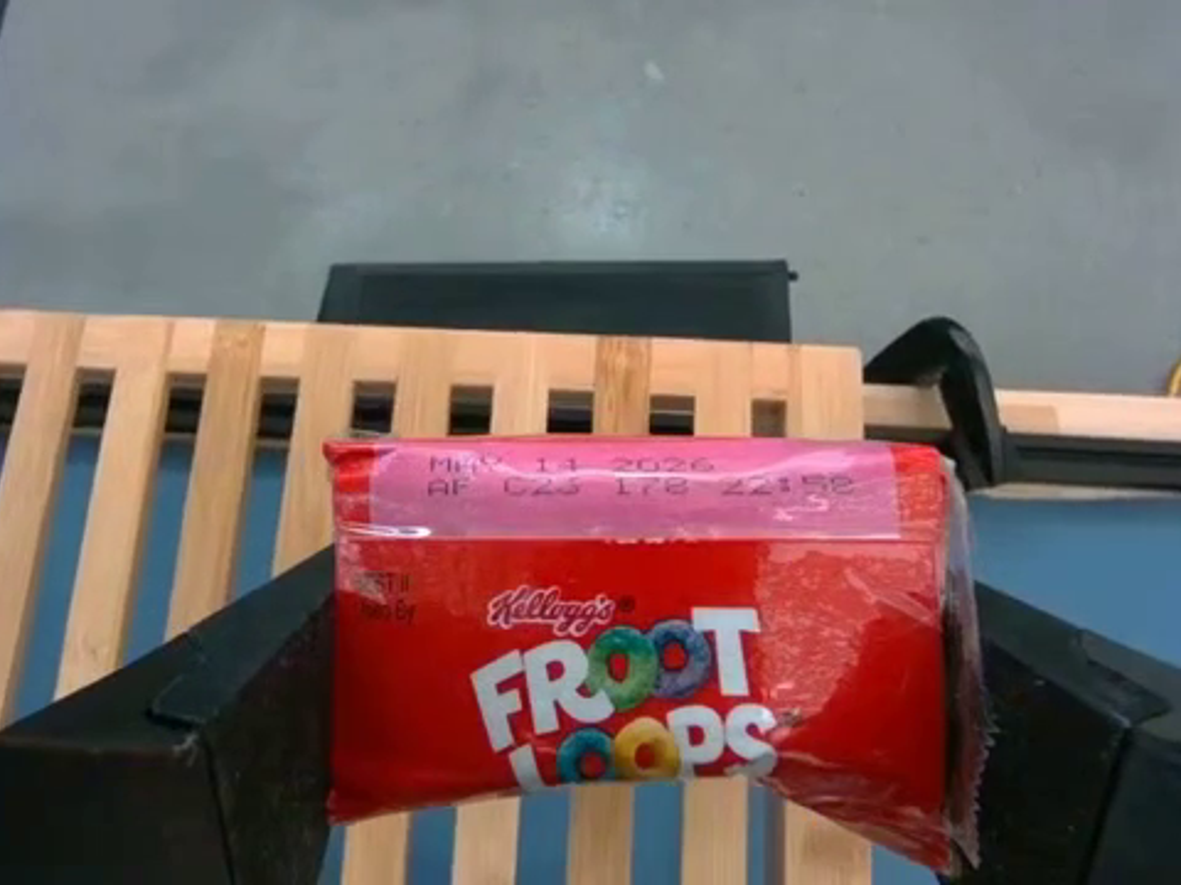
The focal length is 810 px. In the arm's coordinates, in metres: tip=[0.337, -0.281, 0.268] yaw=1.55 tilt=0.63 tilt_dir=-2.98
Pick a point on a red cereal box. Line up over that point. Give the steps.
Red cereal box: at (648, 645)
Going straight down, the gripper lands at: (628, 571)
Gap right in the image ≈ 0.003 m
Gap up in the image ≈ -0.010 m
Image right, in the arm's axes = (cos(yaw), sin(yaw)) = (cos(1.55), sin(1.55)) = (0.021, 1.000)
Image up, in the arm's axes = (-sin(yaw), cos(yaw)) = (-1.000, 0.021)
Move = gap right · image right + gap up · image up = 0.003 · (0.021, 1.000) + (-0.010) · (-1.000, 0.021) = (0.010, 0.003) m
Goal = tip + move = (0.337, -0.281) + (0.010, 0.003) = (0.347, -0.278) m
Distance to move = √(0.010² + 0.003²) = 0.010 m
Already lined up (within 0.02 m)? 0.010 < 0.02, so yes
